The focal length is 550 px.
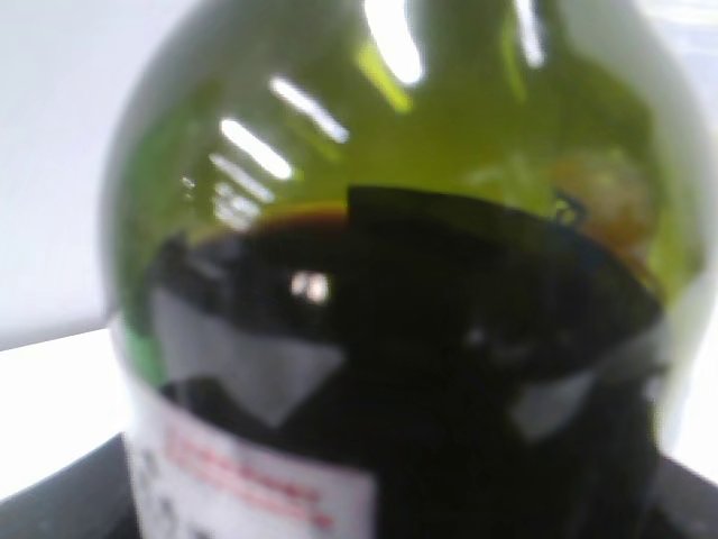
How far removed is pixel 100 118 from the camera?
0.796ft

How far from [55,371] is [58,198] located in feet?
0.249

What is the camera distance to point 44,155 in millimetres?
236

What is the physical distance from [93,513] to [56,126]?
213mm

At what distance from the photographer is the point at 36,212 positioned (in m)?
0.245

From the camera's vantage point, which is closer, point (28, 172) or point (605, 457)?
point (605, 457)

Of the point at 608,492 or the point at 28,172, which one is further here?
the point at 28,172

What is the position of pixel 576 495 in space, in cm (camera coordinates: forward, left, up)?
(8.4, -3.2, -3.7)

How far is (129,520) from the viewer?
6.5 centimetres

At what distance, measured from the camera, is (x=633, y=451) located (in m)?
0.084

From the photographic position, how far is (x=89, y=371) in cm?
22.8

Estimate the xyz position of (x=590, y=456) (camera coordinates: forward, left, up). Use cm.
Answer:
(8.1, -3.3, -3.0)

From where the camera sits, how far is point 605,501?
2.94 inches

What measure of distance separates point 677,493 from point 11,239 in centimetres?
26.3

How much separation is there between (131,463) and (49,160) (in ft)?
0.666

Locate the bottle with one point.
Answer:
[392, 281]

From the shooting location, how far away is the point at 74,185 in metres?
0.248
